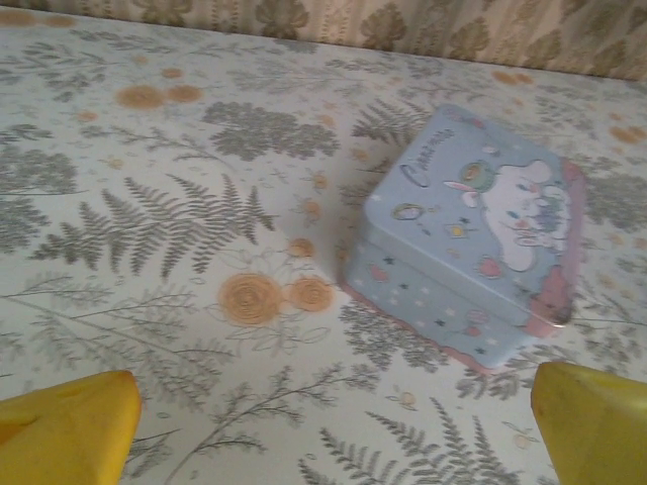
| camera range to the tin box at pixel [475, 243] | 23 cm |
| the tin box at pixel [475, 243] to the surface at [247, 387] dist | 15 cm |
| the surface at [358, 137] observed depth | 40 cm |
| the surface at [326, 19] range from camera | 51 cm |
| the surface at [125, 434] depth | 9 cm |
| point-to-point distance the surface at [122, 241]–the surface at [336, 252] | 15 cm |
